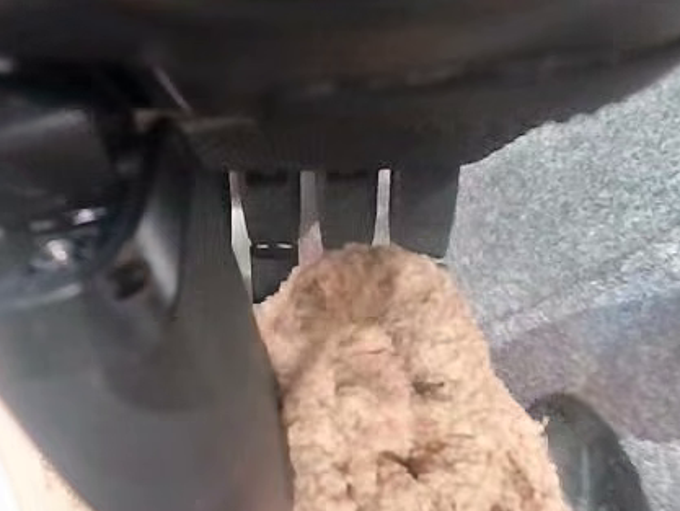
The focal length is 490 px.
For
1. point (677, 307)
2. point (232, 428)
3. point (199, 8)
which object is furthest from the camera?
point (677, 307)

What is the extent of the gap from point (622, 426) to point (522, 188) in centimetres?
26.9

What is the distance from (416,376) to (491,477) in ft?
0.07

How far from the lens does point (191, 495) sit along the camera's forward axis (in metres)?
0.07

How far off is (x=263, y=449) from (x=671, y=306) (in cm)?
55.1

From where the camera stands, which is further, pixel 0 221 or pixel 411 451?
pixel 411 451

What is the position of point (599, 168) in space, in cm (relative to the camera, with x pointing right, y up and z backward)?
(26.6, 8.8, -54.7)

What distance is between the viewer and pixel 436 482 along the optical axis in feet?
0.27

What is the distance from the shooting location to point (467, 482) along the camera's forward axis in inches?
3.20

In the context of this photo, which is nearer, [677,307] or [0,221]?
[0,221]

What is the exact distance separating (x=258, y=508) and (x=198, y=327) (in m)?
0.04

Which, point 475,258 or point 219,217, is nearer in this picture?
point 219,217

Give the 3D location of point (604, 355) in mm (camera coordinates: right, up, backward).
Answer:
(271, -103, -525)

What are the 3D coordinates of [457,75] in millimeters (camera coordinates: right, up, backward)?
(12, 19, -57)

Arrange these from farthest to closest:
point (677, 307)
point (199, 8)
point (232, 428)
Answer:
point (677, 307) > point (232, 428) > point (199, 8)

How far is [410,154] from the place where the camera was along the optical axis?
0.07 meters

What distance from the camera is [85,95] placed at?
0.05 m

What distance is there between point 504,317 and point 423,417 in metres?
0.51

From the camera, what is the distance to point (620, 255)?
1.735 feet

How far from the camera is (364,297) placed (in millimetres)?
92

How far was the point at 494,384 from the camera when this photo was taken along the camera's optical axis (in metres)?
0.09

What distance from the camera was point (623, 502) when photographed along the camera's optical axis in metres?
0.46
